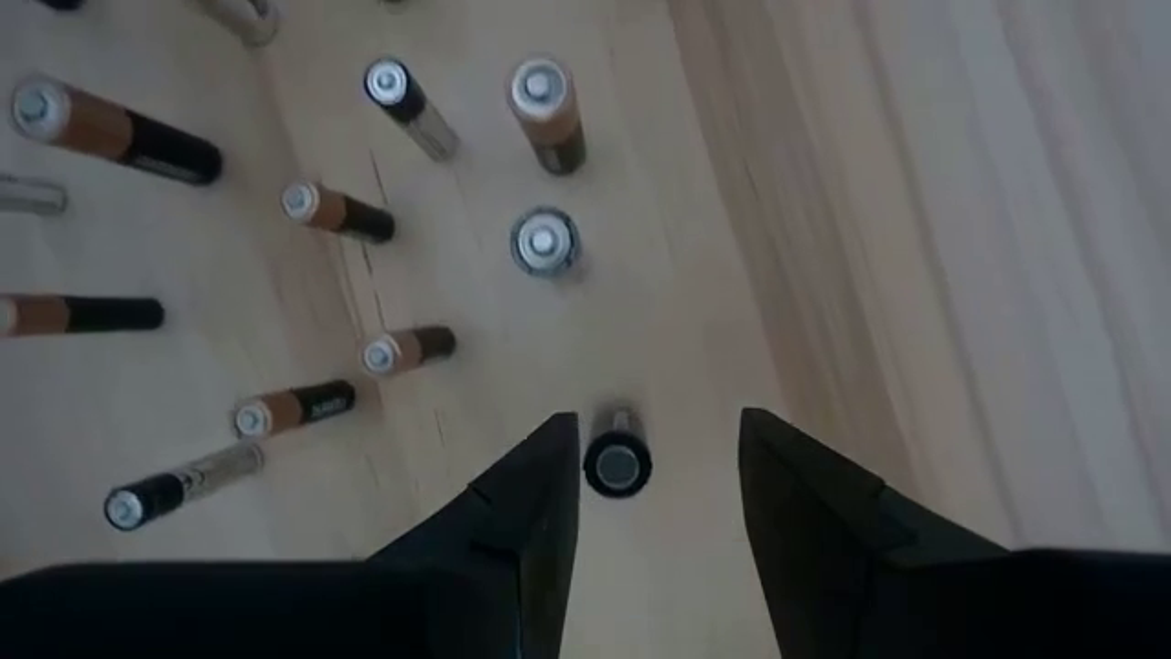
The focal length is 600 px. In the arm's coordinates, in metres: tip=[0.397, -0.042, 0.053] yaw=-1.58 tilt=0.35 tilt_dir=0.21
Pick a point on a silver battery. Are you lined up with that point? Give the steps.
Silver battery: at (546, 244)
Going straight down, the gripper lands at: (645, 412)
Error right in the image: about -0.020 m
Error up in the image: about 0.036 m
Image right, in the arm's axes = (cos(yaw), sin(yaw)) = (cos(-1.58), sin(-1.58)) = (-0.009, -1.000)
Image up, in the arm's axes = (-sin(yaw), cos(yaw)) = (1.000, -0.009)
Move = error right * image right + error up * image up = -0.020 * (-0.009, -1.000) + 0.036 * (1.000, -0.009) = (0.036, 0.020) m
Goal = tip + move = (0.397, -0.042) + (0.036, 0.020) = (0.433, -0.022) m
Length of the move = sqrt(0.036^2 + 0.020^2) = 0.041 m
Lined up (within 0.02 m)? 0.041 >= 0.02, so no
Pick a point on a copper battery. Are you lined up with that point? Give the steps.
Copper battery: at (542, 94)
Going straight down, the gripper lands at: (645, 412)
Error right in the image: about -0.021 m
Error up in the image: about 0.065 m
Image right, in the arm's axes = (cos(yaw), sin(yaw)) = (cos(-1.58), sin(-1.58)) = (-0.009, -1.000)
Image up, in the arm's axes = (-sin(yaw), cos(yaw)) = (1.000, -0.009)
Move = error right * image right + error up * image up = -0.021 * (-0.009, -1.000) + 0.065 * (1.000, -0.009) = (0.065, 0.020) m
Goal = tip + move = (0.397, -0.042) + (0.065, 0.020) = (0.462, -0.022) m
Length of the move = sqrt(0.065^2 + 0.020^2) = 0.068 m
Lined up (within 0.02 m)? 0.068 >= 0.02, so no
